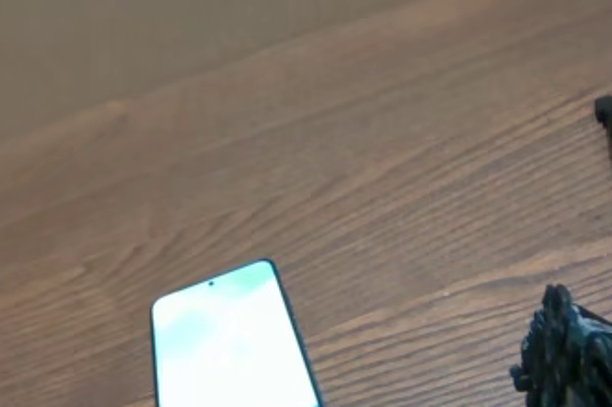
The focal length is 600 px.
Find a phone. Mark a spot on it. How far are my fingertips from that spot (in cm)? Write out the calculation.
Where the fingertips would meet: at (247, 328), depth ~ 9.5 cm
Phone: at (237, 385), depth ~ 28.1 cm
Ahead = object depth - fingertip depth = 28.1 - 9.5 = 18.6 cm
Right of the fingertips ~ -0.6 cm
Down from the fingertips ~ 9.3 cm
Straight-line distance = sqrt(ahead**2 + right**2 + down**2) = sqrt(18.6**2 + (-0.6)**2 + 9.3**2) = 20.8 cm
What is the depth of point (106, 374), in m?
0.318
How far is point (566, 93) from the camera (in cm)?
41.7
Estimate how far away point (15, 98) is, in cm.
61.4
